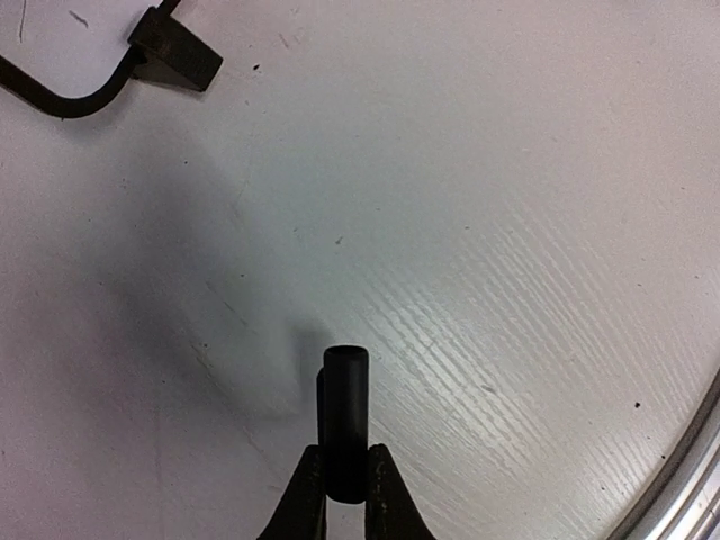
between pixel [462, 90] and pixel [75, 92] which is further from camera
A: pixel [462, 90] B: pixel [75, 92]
A
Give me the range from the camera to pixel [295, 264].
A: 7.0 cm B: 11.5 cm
B
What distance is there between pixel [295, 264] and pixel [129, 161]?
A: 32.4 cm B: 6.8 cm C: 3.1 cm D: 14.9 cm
B
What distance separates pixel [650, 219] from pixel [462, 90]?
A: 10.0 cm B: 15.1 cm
A
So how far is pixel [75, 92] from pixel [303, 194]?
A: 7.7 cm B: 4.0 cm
A
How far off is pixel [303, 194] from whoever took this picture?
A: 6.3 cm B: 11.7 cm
B
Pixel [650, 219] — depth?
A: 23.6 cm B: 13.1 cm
B
